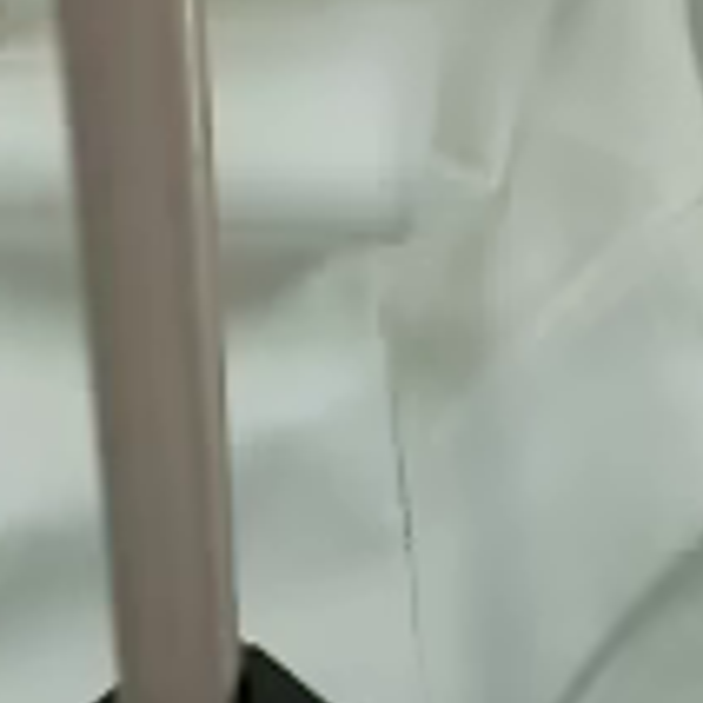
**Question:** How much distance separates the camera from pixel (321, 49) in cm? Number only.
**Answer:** 39

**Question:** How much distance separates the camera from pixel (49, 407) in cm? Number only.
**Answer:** 34

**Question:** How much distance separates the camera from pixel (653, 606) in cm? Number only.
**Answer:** 37

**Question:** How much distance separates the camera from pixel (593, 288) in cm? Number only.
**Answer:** 38

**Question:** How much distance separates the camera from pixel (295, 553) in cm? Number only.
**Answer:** 35

